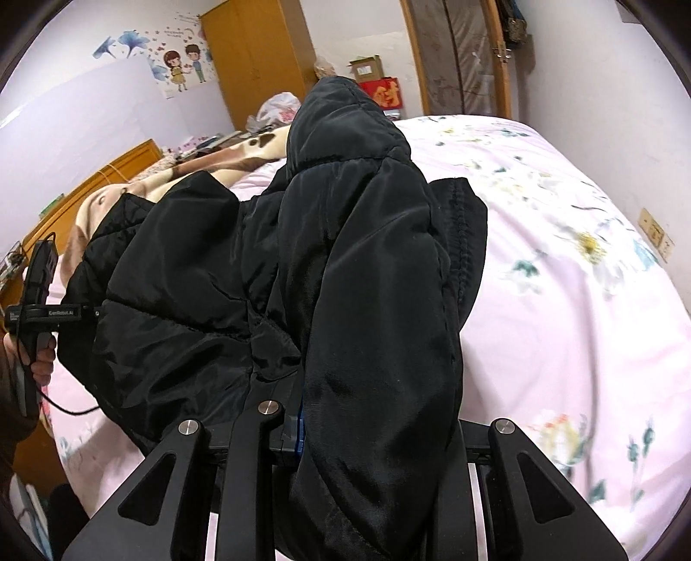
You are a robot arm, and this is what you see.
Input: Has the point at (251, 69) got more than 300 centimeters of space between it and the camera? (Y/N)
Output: N
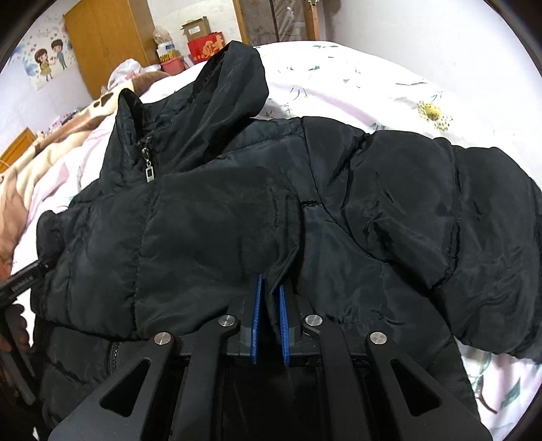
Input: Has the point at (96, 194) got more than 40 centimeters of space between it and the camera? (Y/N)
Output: N
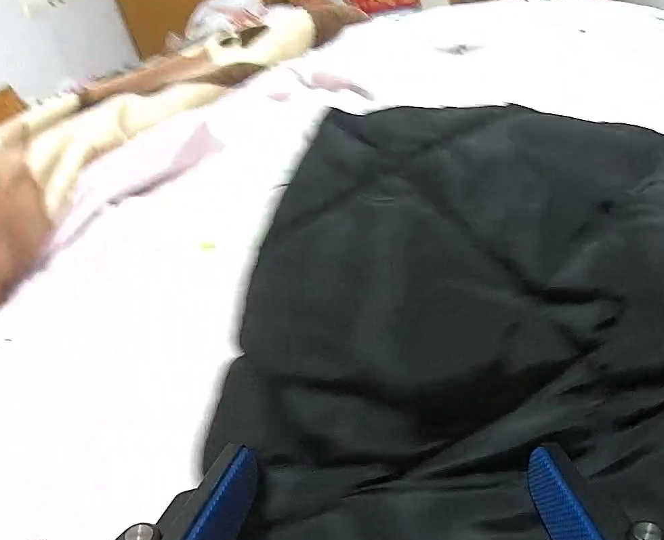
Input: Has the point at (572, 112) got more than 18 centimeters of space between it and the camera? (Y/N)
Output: Y
